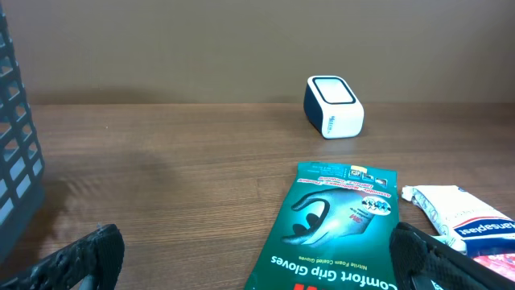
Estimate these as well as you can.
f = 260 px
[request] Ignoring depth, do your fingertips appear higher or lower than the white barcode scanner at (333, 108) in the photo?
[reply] lower
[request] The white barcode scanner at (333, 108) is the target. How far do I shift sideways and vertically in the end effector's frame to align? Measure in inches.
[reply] right: 5.4 and down: 3.1
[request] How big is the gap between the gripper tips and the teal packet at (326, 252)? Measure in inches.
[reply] 7.8
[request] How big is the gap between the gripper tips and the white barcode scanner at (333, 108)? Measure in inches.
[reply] 16.8
